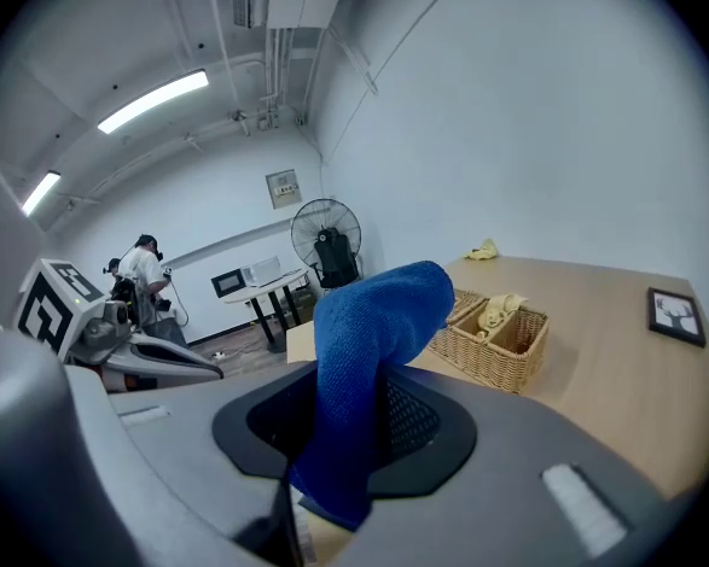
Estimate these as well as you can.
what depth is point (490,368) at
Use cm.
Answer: The camera is 23.3cm from point (490,368).
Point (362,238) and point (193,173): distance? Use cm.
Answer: Best guess: 287.7cm.
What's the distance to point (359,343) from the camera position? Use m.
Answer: Somewhere near 0.090m.
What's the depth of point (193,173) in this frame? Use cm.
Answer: About 199.0cm from the camera.
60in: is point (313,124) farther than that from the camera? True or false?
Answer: true
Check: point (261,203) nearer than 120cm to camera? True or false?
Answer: false
